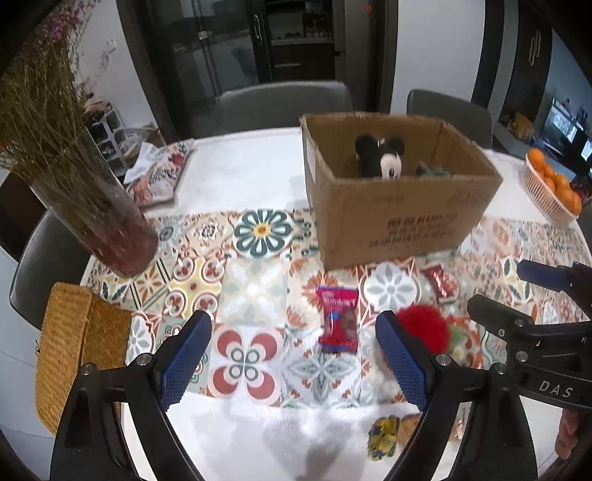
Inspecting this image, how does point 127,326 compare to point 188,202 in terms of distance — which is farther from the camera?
point 188,202

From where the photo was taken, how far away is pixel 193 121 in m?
1.381

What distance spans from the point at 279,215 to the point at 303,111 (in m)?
0.350

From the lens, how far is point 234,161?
1.553 feet

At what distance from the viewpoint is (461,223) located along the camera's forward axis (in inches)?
9.50

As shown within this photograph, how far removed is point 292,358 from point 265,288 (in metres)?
0.101

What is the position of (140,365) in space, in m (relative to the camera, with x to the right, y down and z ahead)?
(-0.059, 0.044, 0.066)

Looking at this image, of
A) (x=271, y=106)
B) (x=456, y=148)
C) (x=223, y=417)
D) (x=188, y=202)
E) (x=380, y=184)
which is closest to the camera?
(x=380, y=184)

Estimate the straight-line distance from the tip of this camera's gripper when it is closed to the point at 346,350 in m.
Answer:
0.152

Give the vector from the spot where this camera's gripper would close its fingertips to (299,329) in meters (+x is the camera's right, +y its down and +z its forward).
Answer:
(0.008, 0.061, 0.139)

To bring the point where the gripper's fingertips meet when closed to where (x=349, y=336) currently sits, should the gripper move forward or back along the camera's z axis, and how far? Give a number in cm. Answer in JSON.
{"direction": "forward", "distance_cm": 11.6}

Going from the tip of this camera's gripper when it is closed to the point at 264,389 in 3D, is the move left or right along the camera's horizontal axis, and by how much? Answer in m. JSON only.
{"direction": "left", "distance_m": 0.034}

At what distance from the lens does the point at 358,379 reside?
0.752ft

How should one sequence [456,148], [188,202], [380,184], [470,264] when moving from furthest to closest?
[188,202] > [470,264] > [456,148] > [380,184]

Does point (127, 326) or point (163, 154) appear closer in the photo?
point (127, 326)

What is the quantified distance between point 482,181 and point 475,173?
0.076 m

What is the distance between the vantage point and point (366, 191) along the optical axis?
18.5cm

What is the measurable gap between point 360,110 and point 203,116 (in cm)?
114.6

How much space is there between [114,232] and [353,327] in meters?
0.366

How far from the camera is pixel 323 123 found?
0.265m

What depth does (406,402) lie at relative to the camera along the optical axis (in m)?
0.204

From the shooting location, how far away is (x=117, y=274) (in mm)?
320

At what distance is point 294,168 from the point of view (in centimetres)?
43.6

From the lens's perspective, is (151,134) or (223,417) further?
(151,134)

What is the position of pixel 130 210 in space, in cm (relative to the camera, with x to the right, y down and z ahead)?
(-26.1, -6.6, 29.1)

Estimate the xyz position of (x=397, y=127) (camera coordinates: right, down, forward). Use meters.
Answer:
(0.152, -0.181, 0.272)

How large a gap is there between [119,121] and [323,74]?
2.182 meters
